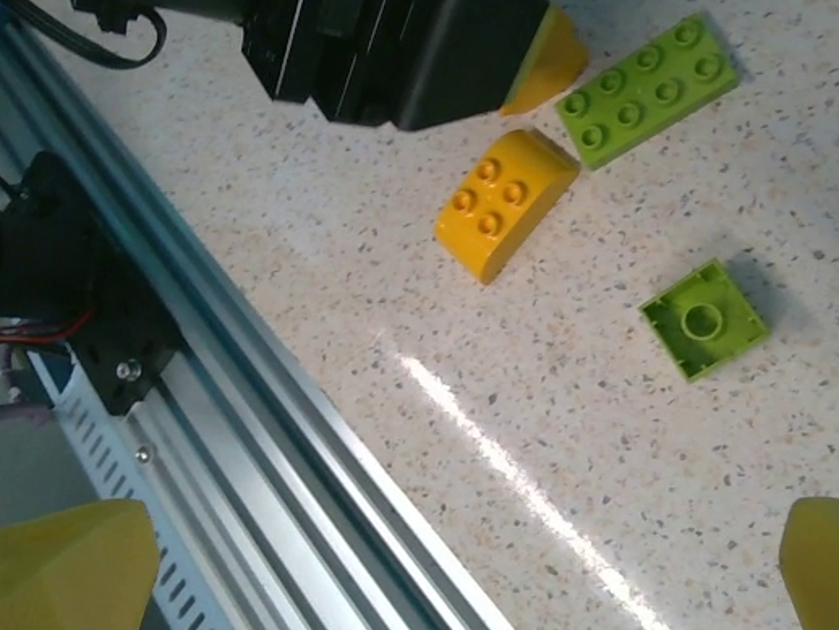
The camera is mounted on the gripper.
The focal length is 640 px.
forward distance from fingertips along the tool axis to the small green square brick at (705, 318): 13 cm
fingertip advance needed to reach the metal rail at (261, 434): 20 cm
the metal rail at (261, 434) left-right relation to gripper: left
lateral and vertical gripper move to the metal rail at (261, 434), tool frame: 11 cm left, 14 cm down
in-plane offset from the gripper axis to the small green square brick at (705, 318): 8 cm right, 3 cm down
